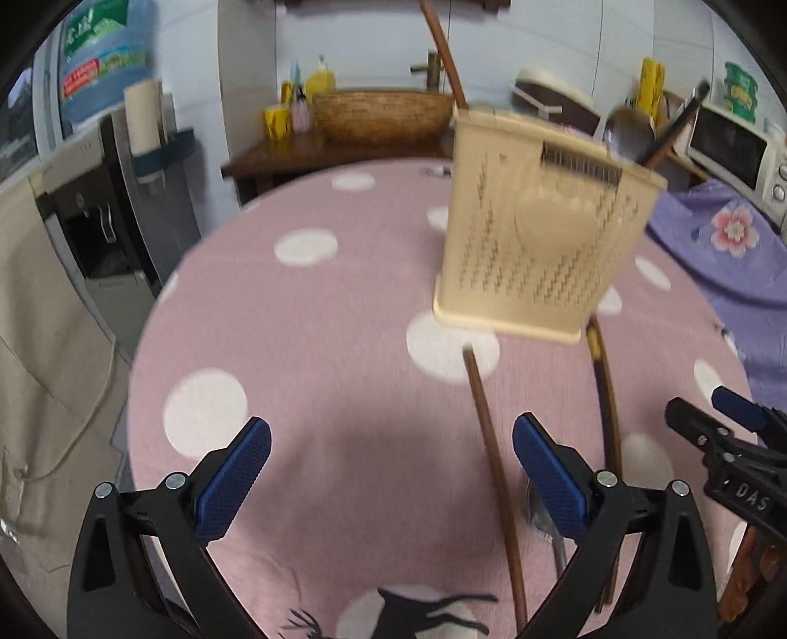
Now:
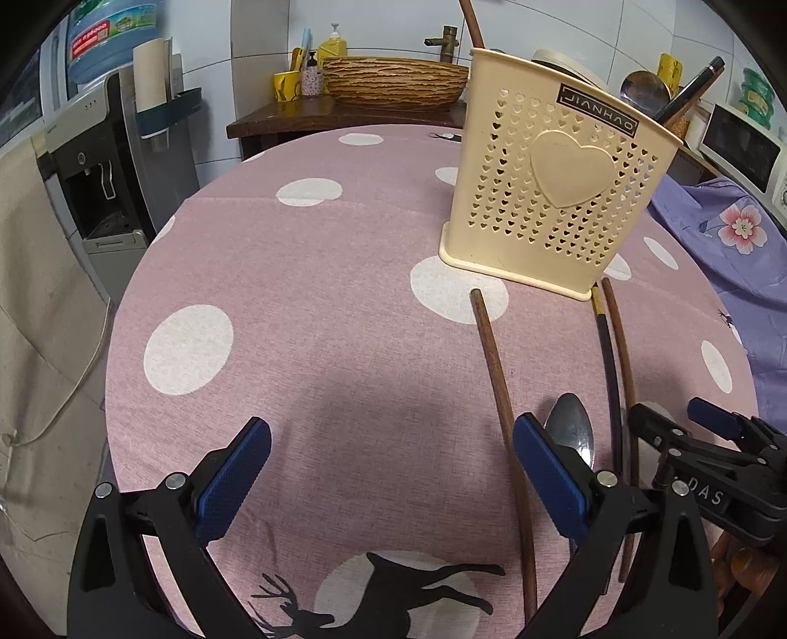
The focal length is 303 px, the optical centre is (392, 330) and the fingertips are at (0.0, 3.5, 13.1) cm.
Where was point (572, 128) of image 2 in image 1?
[555, 184]
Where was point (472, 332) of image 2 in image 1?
[465, 390]
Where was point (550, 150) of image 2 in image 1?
[534, 208]
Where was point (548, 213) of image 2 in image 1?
[534, 266]
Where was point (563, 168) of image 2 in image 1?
[547, 224]
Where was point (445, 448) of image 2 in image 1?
[442, 497]
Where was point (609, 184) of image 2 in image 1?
[593, 233]
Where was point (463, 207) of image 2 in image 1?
[453, 267]
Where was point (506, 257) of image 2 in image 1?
[496, 310]
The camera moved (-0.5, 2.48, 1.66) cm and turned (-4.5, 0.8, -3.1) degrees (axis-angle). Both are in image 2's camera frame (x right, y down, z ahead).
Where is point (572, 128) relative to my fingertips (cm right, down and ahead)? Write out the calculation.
In image 1: (555, 184)
Lens distortion: too large to triangulate
Depth ≈ 11.9 cm
Right of the camera ≈ 10.2 cm
Down from the camera ≈ -11.5 cm
Offset = (right, down, depth) - fingertips = (10.2, -11.5, 11.9) - (0.0, 3.5, 13.1) = (10.2, -15.0, -1.2) cm
Between the fingers? no
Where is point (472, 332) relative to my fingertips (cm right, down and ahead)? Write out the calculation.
In image 1: (465, 390)
Lens distortion: small
With the camera's turn undone = (465, 390) rotated by (4.5, -0.8, 3.1) degrees = (457, 369)
Shift in y = 369 - 332 = 37 px
Pixels from centre = 369 - 330 = 39 px
Depth = (focal length · move down - pixels from centre · move ahead) / shift = (303 · 2.48 - 39 · 1.66) / 37 = (751.44 - 64.74) / 37 = 686.7 / 37 = 18.6 cm
Right of the camera = (x - centre x) · depth / focal length = (472 - 392) · 18.6 / 303 = 4.9 cm
Down from the camera = (y - centre y) · depth / focal length = (332 - 330) · 18.6 / 303 = 0.1 cm
Offset = (right, down, depth) - fingertips = (4.9, 0.1, 18.6) - (0.0, 3.5, 13.1) = (4.9, -3.4, 5.5) cm
Between the fingers? no
